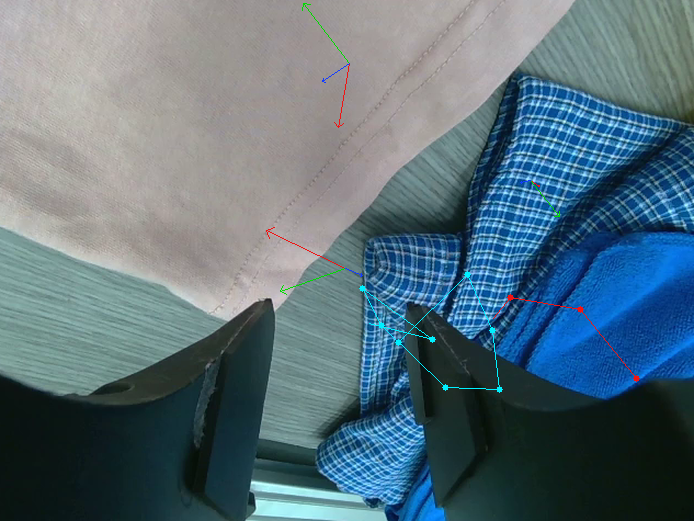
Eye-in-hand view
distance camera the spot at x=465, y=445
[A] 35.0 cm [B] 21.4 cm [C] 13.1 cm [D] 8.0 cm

D

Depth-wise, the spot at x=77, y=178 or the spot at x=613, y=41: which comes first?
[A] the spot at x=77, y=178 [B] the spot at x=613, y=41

A

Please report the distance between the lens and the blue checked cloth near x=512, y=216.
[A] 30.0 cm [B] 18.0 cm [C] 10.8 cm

B

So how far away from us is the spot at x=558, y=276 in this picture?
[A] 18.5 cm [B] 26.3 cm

A

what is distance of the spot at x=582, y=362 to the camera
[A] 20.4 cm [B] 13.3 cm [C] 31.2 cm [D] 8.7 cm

A

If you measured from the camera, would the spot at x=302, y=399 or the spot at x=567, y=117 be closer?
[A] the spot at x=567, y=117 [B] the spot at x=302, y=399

A

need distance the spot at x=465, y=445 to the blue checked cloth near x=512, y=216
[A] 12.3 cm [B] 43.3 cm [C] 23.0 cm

A

